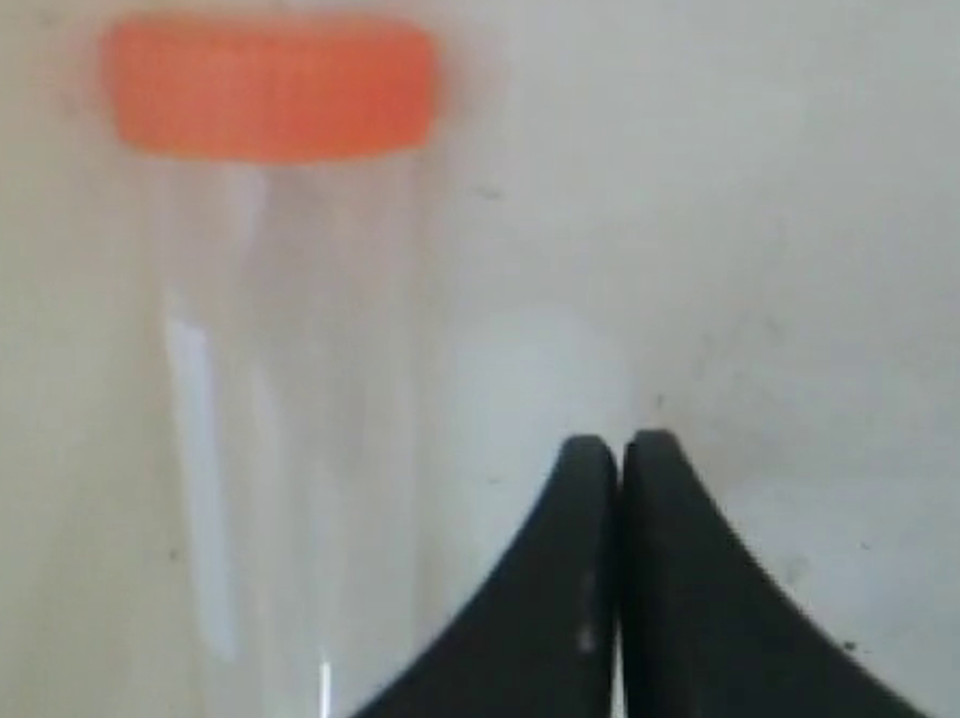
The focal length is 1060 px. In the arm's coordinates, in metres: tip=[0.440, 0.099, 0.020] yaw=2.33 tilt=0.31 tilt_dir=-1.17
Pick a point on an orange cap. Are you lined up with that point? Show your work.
Orange cap: pixel (313, 89)
Going straight down, the gripper lands at: (650, 449)
Error right in the image ≈ -0.035 m
Error up in the image ≈ 0.046 m
Image right, in the arm's axes = (cos(yaw), sin(yaw)) = (cos(2.33), sin(2.33)) = (-0.688, 0.725)
Image up, in the arm's axes = (-sin(yaw), cos(yaw)) = (-0.725, -0.688)
Move = error right * image right + error up * image up = -0.035 * (-0.688, 0.725) + 0.046 * (-0.725, -0.688) = (-0.009, -0.057) m
New position = tip + move = (0.440, 0.099) + (-0.009, -0.057) = (0.431, 0.042) m
Distance to move = sqrt((-0.009)^2 + (-0.057)^2) = 0.058 m
Lined up (within 0.02 m)? 0.058 >= 0.02, so no
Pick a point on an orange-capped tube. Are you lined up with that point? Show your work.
Orange-capped tube: pixel (324, 350)
Going straight down, the gripper lands at: (650, 449)
Error right in the image ≈ -0.046 m
Error up in the image ≈ 0.008 m
Image right, in the arm's axes = (cos(yaw), sin(yaw)) = (cos(2.33), sin(2.33)) = (-0.688, 0.725)
Image up, in the arm's axes = (-sin(yaw), cos(yaw)) = (-0.725, -0.688)
Move = error right * image right + error up * image up = -0.046 * (-0.688, 0.725) + 0.008 * (-0.725, -0.688) = (0.026, -0.039) m
New position = tip + move = (0.440, 0.099) + (0.026, -0.039) = (0.466, 0.060) m
Distance to move = sqrt(0.026^2 + (-0.039)^2) = 0.047 m
Lined up (within 0.02 m)? 0.047 >= 0.02, so no
